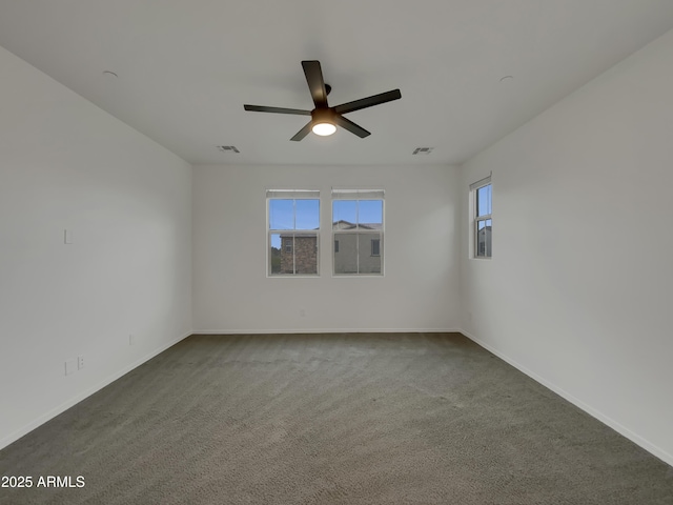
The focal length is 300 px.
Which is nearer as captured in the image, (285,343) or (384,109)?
(384,109)

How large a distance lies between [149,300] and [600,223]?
178 inches

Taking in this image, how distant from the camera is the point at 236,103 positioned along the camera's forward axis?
8.91ft

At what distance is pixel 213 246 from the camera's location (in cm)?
463

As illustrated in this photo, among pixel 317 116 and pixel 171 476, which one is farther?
pixel 317 116

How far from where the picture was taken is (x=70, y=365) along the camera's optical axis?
249cm

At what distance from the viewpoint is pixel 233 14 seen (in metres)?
1.71

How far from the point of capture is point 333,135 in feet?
11.3

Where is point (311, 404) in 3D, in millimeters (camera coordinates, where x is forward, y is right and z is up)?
(2537, -208, -1278)

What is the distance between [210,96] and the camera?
102 inches

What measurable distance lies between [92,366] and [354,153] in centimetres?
367

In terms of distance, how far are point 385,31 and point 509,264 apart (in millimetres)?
2758

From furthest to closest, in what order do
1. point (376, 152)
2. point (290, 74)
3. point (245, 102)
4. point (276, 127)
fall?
point (376, 152) → point (276, 127) → point (245, 102) → point (290, 74)

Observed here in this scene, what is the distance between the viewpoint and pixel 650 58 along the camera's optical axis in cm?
193

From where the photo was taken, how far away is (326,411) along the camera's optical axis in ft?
7.94

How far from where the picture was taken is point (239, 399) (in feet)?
8.64

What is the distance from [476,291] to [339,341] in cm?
205

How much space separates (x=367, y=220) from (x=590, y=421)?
3.41 m

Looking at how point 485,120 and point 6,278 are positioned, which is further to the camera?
point 485,120

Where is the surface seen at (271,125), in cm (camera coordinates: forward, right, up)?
(317, -68, 133)

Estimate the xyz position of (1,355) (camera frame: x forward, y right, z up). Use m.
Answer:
(1.98, -2.20, -0.67)

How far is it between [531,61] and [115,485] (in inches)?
146

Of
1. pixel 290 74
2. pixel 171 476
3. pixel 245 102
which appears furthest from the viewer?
pixel 245 102
